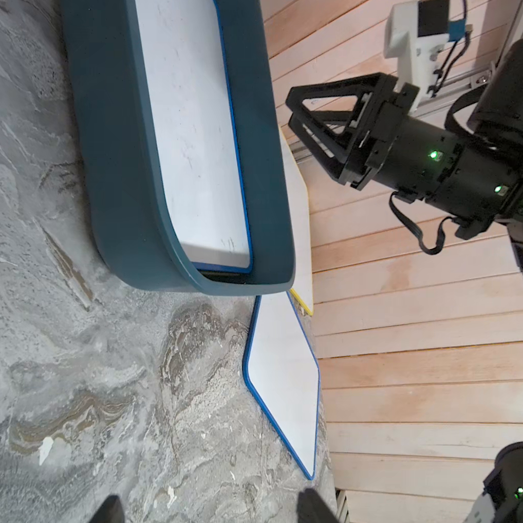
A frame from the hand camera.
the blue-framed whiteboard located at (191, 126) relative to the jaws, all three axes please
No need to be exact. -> Left by 1 in, then up by 3 in, then forward by 11 in.
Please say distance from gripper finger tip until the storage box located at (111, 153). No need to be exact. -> About 7 in.
